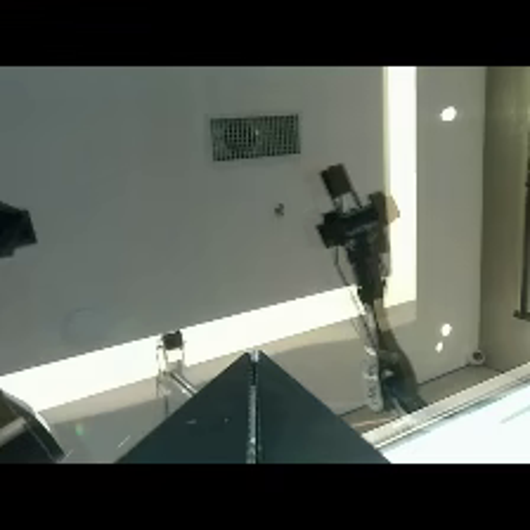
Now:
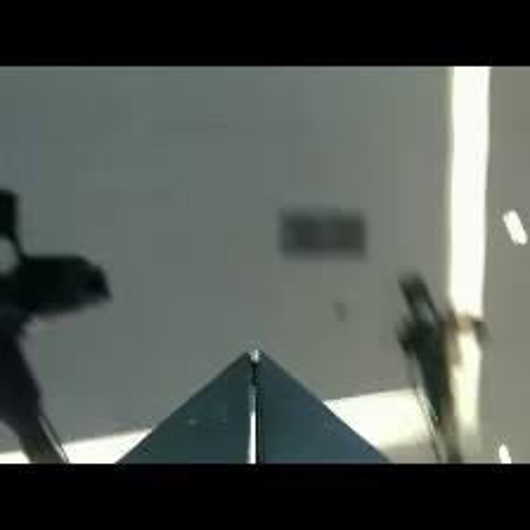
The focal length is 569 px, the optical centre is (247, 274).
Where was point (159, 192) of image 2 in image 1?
out of view
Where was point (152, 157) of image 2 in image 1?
out of view
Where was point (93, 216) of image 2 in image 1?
out of view
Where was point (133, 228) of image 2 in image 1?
out of view
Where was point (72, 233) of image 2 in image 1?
out of view
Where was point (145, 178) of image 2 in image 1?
out of view
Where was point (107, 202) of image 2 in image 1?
out of view
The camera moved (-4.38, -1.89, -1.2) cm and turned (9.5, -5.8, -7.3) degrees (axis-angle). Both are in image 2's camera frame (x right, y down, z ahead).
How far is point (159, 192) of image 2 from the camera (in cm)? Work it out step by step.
Same point in image 1: out of view, so can't triangulate
Depth ~ 34.9 cm
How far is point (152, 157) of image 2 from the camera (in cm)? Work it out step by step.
Same point in image 1: out of view, so can't triangulate
Depth ~ 34.9 cm
